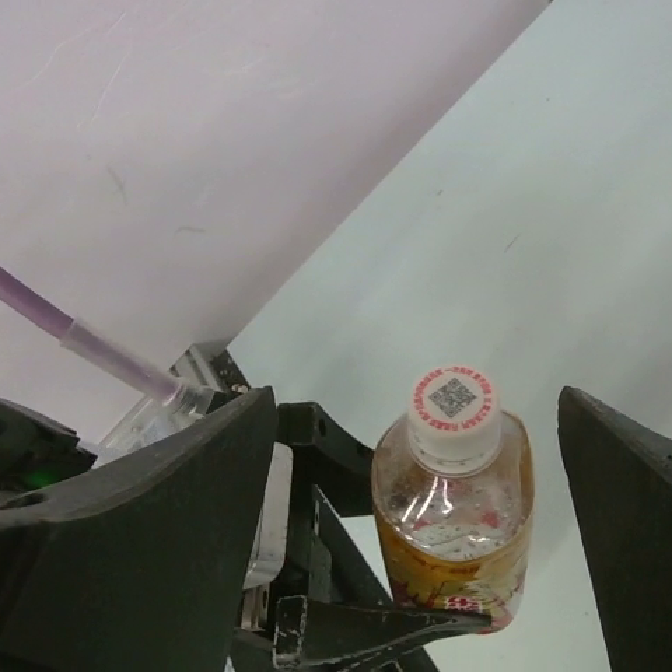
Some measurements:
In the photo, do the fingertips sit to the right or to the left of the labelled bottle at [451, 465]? Left.
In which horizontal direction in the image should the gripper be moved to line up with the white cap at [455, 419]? Right.
